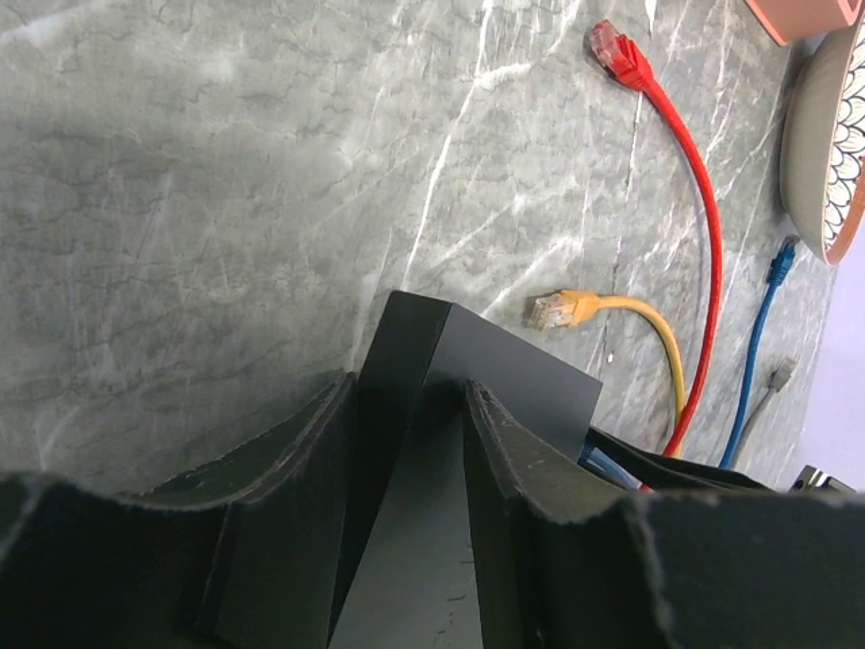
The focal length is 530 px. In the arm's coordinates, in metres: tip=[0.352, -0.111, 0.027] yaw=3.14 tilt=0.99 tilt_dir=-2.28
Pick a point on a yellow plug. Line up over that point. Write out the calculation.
Yellow plug: at (565, 307)
Going straight down, the gripper lands at: (409, 390)
Gap right in the picture: about 0.086 m
Gap up in the picture: about 0.014 m
Picture right, in the arm's axes = (cos(yaw), sin(yaw)) = (cos(3.14), sin(3.14)) = (-1.000, 0.002)
Picture up, in the arm's axes = (-sin(yaw), cos(yaw)) = (-0.002, -1.000)
Move = gap right * picture right + gap up * picture up = 0.086 * (-1.000, 0.002) + 0.014 * (-0.002, -1.000) = (-0.086, -0.014) m
Target = tip + move = (0.352, -0.111) + (-0.086, -0.014) = (0.266, -0.125) m
Length of the move = sqrt((-0.086)^2 + (-0.014)^2) = 0.087 m
Lined up already (within 0.02 m)? 0.087 >= 0.02, so no
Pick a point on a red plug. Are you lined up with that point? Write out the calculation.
Red plug: at (616, 53)
Going straight down, the gripper lands at: (409, 390)
Gap right in the picture: about 0.114 m
Gap up in the picture: about 0.114 m
Picture right, in the arm's axes = (cos(yaw), sin(yaw)) = (cos(3.14), sin(3.14)) = (-1.000, 0.002)
Picture up, in the arm's axes = (-sin(yaw), cos(yaw)) = (-0.002, -1.000)
Move = gap right * picture right + gap up * picture up = 0.114 * (-1.000, 0.002) + 0.114 * (-0.002, -1.000) = (-0.114, -0.114) m
Target = tip + move = (0.352, -0.111) + (-0.114, -0.114) = (0.238, -0.225) m
Length of the move = sqrt((-0.114)^2 + (-0.114)^2) = 0.161 m
Lined up (within 0.02 m)? 0.161 >= 0.02, so no
